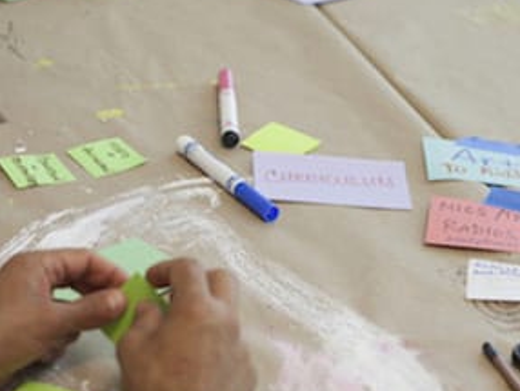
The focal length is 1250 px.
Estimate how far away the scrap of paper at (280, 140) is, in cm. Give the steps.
Edges: (242, 139), (320, 145)
Real span across the view ~ 8.8 cm
Apparent span = sqrt((320 - 242)**2 + (145 - 139)**2) = 78 px
Depth = focal length * real span / apparent span = 1250 * 8.8 / 78 = 141.0 cm
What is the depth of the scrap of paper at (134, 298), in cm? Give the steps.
Edges: (107, 336), (163, 290)
Real span across the view ~ 6.4 cm
Apparent span = sqrt((163 - 107)**2 + (336 - 290)**2) = 72 px
Depth = focal length * real span / apparent span = 1250 * 6.4 / 72 = 111.1 cm
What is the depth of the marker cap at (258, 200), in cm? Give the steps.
Edges: (235, 186), (277, 219)
Real span across the view ~ 5.5 cm
Apparent span = sqrt((277 - 235)**2 + (219 - 186)**2) = 53 px
Depth = focal length * real span / apparent span = 1250 * 5.5 / 53 = 129.7 cm
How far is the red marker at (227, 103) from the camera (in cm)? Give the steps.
Edges: (223, 68), (231, 149)
Real span across the view ~ 9.3 cm
Apparent span = sqrt((231 - 223)**2 + (149 - 68)**2) = 81 px
Depth = focal length * real span / apparent span = 1250 * 9.3 / 81 = 143.5 cm
